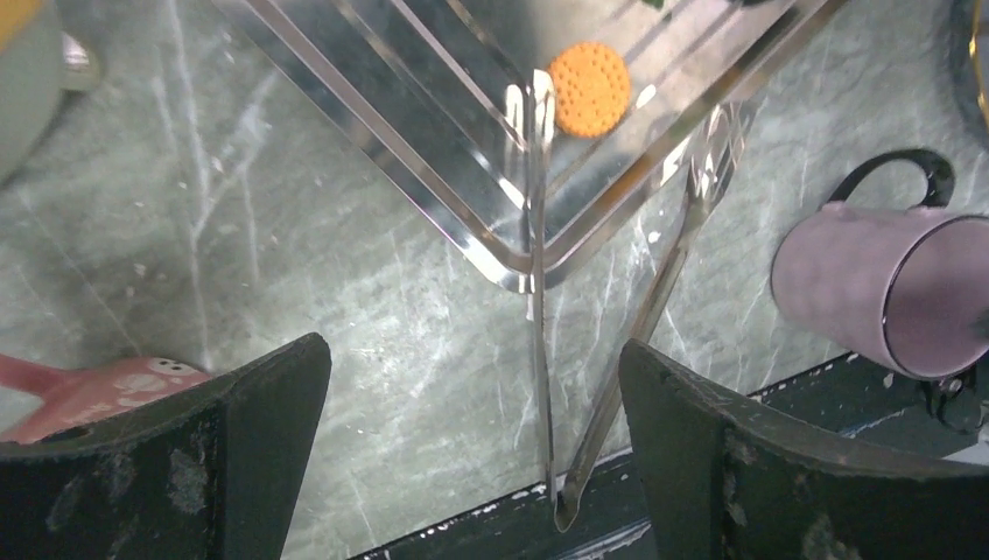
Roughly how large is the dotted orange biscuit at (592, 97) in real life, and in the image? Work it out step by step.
Physical size: about 4.9 cm
Endpoints: (583, 42), (598, 134)
Apparent size = sqrt((598 - 583)^2 + (134 - 42)^2) = 93 px
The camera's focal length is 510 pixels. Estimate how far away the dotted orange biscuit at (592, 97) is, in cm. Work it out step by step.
Depth = focal length * physical size / apparent size = 510 * 4.9 / 93 = 26.9 cm
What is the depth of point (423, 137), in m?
0.270
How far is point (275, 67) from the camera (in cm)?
24.8
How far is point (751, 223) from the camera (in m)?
0.325
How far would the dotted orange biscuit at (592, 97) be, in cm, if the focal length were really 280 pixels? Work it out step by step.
Depth = focal length * physical size / apparent size = 280 * 4.9 / 93 = 14.8 cm
